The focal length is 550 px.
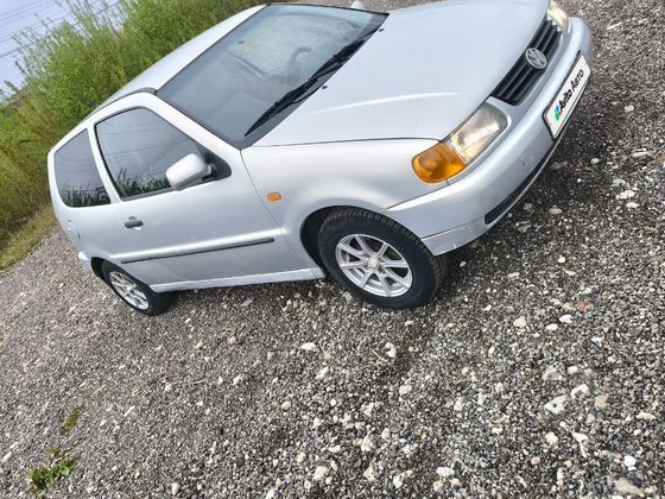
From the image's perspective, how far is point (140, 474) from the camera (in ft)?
11.4

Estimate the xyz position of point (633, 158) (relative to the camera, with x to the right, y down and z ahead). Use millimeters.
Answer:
(1871, -565, 3457)

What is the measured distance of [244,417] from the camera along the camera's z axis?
3.43 metres

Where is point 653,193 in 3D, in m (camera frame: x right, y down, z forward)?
(1.83, -0.32, 3.17)

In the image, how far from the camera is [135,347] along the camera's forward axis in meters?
4.77

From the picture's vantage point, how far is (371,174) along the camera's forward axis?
9.06ft

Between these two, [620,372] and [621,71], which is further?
[621,71]

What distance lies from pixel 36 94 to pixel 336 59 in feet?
32.5

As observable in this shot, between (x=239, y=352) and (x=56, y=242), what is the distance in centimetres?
629

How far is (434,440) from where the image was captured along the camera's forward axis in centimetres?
264

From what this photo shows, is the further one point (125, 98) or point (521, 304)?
point (125, 98)

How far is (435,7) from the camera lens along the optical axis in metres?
3.79

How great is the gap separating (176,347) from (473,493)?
9.24 feet

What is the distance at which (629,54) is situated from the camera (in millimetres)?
4541

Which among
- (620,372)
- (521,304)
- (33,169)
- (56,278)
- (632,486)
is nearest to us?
(632,486)

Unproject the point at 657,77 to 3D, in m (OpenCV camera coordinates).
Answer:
(2.38, -1.26, 4.08)

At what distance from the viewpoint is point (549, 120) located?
2.93m

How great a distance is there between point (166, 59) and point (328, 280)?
6.74 ft

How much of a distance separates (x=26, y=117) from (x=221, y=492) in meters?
10.4

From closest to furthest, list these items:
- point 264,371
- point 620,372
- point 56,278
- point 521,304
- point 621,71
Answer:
point 620,372 → point 521,304 → point 264,371 → point 621,71 → point 56,278

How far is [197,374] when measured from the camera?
400 centimetres

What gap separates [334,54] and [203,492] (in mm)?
2827
